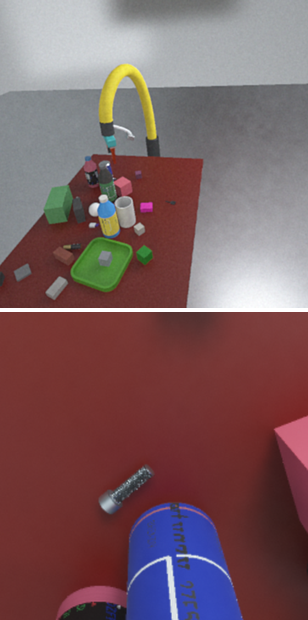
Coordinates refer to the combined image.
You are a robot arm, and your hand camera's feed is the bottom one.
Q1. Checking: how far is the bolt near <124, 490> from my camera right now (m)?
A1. Seen from the camera, the bolt near <124, 490> lies at a depth of 0.233 m.

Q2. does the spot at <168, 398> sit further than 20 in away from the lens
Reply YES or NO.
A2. NO.

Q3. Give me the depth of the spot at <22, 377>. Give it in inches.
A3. The spot at <22, 377> lies at roughly 8.5 in from the camera.

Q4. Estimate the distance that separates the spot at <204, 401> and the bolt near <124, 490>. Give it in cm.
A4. The 3D distance between the spot at <204, 401> and the bolt near <124, 490> comes to 6.4 cm.

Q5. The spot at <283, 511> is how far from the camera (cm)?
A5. The spot at <283, 511> lies at roughly 25.2 cm from the camera.

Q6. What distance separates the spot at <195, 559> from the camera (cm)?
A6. From the lens, the spot at <195, 559> is about 19.3 cm away.

